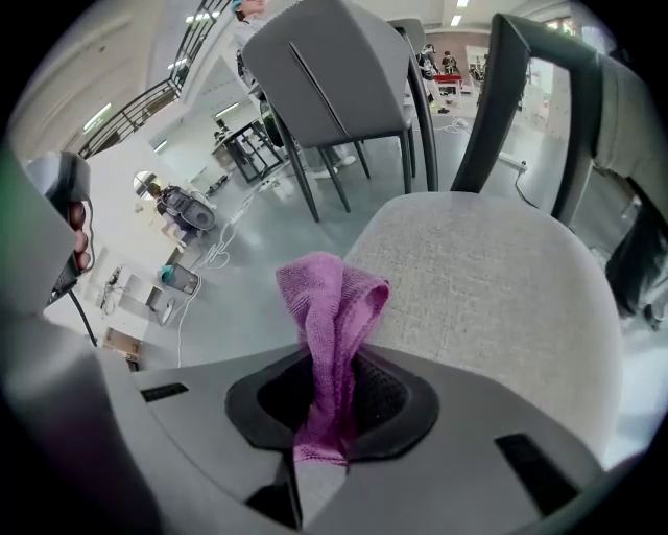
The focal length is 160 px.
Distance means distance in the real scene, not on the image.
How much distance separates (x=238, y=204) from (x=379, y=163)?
175.7 cm

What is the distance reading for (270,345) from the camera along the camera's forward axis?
66.6 centimetres

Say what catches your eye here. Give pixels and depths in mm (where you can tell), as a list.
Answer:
- cloth [332, 315]: 86 mm
- seat [491, 283]

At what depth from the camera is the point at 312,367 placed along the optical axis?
8.2cm

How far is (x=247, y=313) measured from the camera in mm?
806

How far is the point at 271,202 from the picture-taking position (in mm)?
1373

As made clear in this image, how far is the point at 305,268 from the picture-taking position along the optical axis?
0.326ft

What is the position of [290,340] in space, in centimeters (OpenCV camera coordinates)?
(-20.0, 33.1, 64.5)

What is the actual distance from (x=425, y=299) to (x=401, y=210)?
0.102 metres

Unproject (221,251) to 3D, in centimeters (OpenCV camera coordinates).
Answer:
(-108.7, -13.7, 130.2)

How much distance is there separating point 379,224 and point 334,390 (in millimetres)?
151

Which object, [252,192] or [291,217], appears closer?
[291,217]

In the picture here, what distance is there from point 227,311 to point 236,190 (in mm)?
2247

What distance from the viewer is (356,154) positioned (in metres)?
1.195

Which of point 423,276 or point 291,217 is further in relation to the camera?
point 291,217

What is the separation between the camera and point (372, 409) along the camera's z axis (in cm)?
6.9

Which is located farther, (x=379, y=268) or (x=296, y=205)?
(x=296, y=205)

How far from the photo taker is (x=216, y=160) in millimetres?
3716
